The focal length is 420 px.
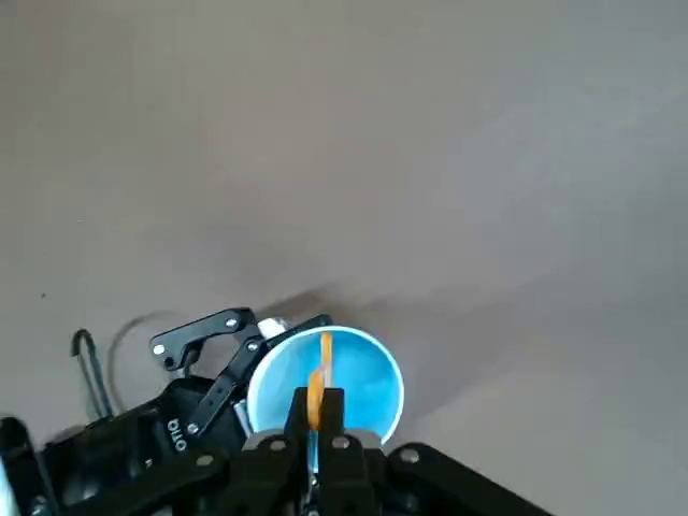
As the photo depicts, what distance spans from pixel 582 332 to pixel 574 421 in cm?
5.6

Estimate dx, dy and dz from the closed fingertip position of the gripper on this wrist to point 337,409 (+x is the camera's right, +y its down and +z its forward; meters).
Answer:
(0.006, -0.007, -0.024)

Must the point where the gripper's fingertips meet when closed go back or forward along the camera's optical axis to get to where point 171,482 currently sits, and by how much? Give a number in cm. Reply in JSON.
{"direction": "back", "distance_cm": 6.1}

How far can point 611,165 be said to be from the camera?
264 mm

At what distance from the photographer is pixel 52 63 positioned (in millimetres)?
367

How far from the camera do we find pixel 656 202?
0.257 m

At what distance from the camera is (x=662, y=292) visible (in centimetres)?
25.4

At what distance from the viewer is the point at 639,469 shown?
0.251 metres

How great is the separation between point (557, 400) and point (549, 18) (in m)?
0.252

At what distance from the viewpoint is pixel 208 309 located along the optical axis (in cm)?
32.1

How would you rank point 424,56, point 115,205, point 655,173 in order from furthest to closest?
1. point 115,205
2. point 424,56
3. point 655,173

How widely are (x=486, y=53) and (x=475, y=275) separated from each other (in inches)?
6.05

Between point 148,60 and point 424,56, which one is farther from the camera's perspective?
point 148,60

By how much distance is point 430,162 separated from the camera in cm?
28.9

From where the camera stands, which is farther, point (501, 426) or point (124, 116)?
point (124, 116)

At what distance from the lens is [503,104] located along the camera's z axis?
0.280 meters

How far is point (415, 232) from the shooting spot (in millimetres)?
289

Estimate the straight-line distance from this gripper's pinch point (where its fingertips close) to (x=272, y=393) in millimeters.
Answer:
79

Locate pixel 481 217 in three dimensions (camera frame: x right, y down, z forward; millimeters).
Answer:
(91, -28, 280)

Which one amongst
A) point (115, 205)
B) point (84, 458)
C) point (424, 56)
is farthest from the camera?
point (115, 205)

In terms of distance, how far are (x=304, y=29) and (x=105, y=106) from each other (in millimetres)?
183

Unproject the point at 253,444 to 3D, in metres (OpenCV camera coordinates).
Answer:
(-0.024, 0.049, 0.110)

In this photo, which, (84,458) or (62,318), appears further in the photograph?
(62,318)

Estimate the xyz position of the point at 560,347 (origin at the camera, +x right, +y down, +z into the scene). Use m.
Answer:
(0.138, 0.056, 0.265)

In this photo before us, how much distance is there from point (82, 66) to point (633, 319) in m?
0.469

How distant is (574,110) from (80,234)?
1.284 feet

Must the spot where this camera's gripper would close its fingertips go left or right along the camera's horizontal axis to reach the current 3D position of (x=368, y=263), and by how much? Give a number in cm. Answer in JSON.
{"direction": "right", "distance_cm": 2.5}
